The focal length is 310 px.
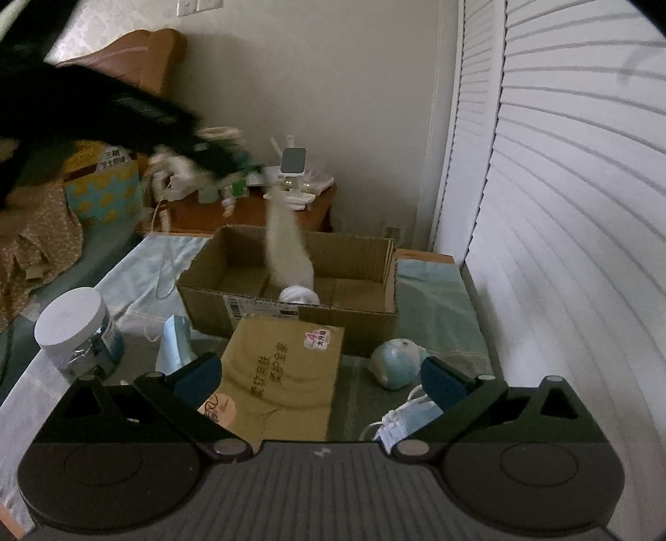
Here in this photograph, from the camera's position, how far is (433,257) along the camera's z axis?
0.478 meters

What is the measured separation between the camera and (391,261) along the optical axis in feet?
1.185

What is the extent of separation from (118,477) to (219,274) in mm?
373

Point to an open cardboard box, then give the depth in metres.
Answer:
(358,325), 0.283 metres

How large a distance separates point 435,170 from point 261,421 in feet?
2.927

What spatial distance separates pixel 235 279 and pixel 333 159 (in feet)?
2.180

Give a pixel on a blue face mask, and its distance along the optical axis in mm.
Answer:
(402,420), 186 mm

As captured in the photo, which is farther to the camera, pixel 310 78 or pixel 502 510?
pixel 310 78

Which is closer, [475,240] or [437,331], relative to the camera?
[437,331]

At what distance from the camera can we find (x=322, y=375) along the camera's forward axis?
225 millimetres

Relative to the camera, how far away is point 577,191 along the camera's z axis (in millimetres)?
189

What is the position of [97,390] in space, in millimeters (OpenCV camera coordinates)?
(-66, 30, 67)

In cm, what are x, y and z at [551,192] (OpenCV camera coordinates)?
(21.6, -9.1, 23.2)

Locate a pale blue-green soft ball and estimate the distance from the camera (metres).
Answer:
(393, 364), 0.259 metres

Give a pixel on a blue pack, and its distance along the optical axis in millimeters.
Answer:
(175, 346), 267 millimeters

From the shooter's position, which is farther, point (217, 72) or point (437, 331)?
point (217, 72)

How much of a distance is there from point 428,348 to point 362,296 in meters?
0.108

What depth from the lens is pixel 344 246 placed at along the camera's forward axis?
1.269 ft

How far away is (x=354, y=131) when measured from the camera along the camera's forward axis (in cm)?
85.5

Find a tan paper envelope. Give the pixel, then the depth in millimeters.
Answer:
(283, 383), 216 millimeters

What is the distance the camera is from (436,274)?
1.438 feet

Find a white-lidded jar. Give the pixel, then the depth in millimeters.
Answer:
(77, 329), 232 millimeters

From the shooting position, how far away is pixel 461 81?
0.633m
